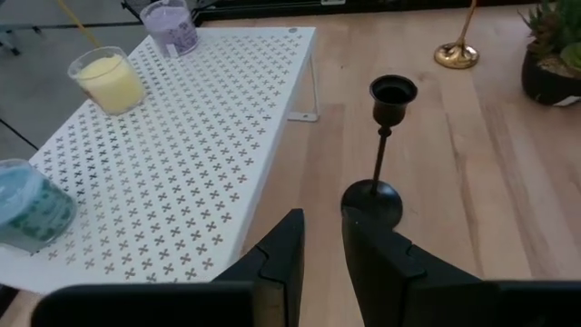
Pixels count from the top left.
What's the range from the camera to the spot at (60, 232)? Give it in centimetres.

About 20.6 centimetres

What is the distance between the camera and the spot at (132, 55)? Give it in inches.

About 13.9 inches

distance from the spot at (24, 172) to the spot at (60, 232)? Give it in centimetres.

About 4.7 centimetres

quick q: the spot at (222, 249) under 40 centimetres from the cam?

Yes

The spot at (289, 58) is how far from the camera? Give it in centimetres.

About 30.6 centimetres

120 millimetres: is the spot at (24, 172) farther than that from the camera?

Yes

